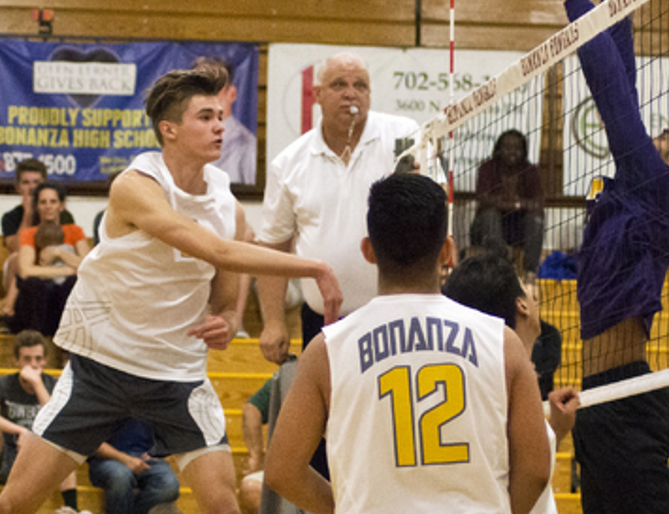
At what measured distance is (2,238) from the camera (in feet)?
42.0

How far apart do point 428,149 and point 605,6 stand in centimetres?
115

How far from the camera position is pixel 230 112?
1284cm

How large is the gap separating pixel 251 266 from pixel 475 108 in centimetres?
170

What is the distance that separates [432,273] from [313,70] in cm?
1035

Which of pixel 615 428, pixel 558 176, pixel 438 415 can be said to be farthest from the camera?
pixel 558 176

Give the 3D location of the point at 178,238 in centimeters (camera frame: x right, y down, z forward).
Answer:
(-50, -6, 440)

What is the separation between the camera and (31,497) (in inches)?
180

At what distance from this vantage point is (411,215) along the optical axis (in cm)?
330

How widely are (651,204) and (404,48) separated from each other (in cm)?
917

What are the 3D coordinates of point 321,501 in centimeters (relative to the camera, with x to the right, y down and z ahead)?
(-3, 63, 347)

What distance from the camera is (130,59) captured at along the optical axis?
13261 millimetres

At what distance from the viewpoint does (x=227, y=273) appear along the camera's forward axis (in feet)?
16.2

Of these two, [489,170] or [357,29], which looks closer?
[489,170]

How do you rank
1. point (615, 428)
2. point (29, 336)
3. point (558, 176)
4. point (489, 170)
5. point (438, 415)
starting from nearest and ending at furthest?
1. point (438, 415)
2. point (615, 428)
3. point (29, 336)
4. point (489, 170)
5. point (558, 176)

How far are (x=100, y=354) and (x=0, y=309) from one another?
6.62 m

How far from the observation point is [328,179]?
5347 millimetres

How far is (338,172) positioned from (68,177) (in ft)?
27.2

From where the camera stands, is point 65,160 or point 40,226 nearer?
point 40,226

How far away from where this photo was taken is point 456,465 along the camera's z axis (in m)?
3.17

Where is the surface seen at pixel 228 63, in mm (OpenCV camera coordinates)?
(-1017, -1875, 13245)

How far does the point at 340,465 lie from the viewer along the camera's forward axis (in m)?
3.27

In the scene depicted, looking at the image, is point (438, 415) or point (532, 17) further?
point (532, 17)
